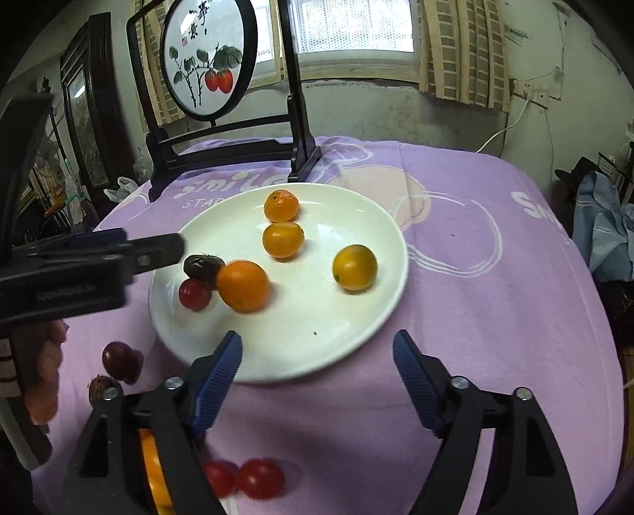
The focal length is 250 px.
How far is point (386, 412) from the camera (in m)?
0.143
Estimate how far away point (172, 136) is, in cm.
103.3
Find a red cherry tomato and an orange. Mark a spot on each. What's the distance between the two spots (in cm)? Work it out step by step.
Red cherry tomato: pixel (194, 294), depth ≈ 20.1 cm
Orange: pixel (243, 283), depth ≈ 18.9 cm
Difference in the image plane ≈ 5.3 cm
Depth difference = 20.1 − 18.9 = 1.2 cm
Total distance = √(difference in the image plane² + depth difference²) = √(5.3² + 1.2²) = 5.4 cm
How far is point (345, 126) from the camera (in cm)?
87.3
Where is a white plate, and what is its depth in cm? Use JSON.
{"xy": [311, 324], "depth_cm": 19.4}
